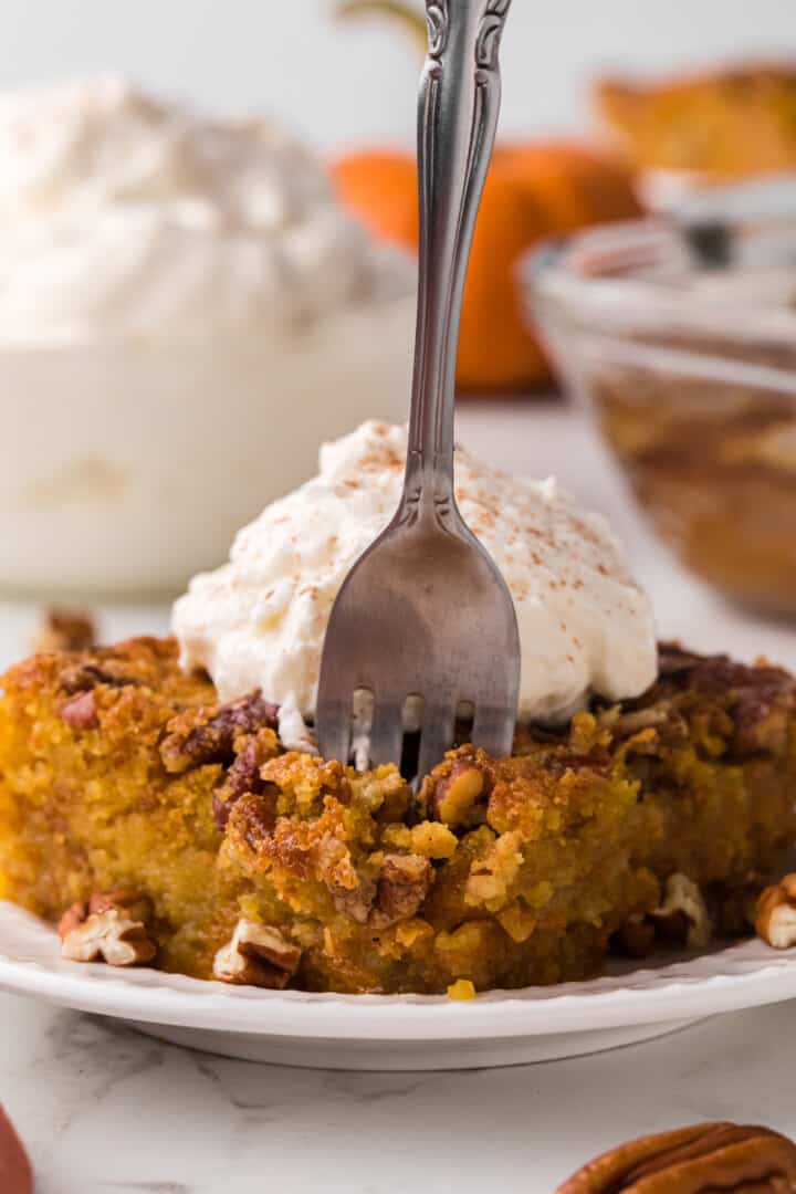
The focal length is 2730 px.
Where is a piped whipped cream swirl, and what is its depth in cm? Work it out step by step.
Pixel: (338, 529)
Edges: (198, 576), (646, 597)
Span in the image = √((646 − 198)² + (597 − 576)²) = 448 px
Real span ≈ 5.9 cm
Depth = focal length × real span / span in the image = 2730 × 5.9 / 448 = 36.0 cm
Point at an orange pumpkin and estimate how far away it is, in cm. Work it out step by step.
Pixel: (500, 239)
Edges: (341, 194), (636, 215)
Span in the image = √((636 − 341)² + (215 − 194)²) = 296 px
Real span ≈ 8.2 cm
Depth = focal length × real span / span in the image = 2730 × 8.2 / 296 = 75.6 cm
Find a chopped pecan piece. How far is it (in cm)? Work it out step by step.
Pixel: (215, 732)
Edges: (161, 757), (275, 704)
Span in the image = √((275 − 161)² + (757 − 704)²) = 126 px
Real span ≈ 1.6 cm
Depth = focal length × real span / span in the image = 2730 × 1.6 / 126 = 34.7 cm
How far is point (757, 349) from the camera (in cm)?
49.9
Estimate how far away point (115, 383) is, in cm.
52.1
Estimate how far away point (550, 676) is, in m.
0.349
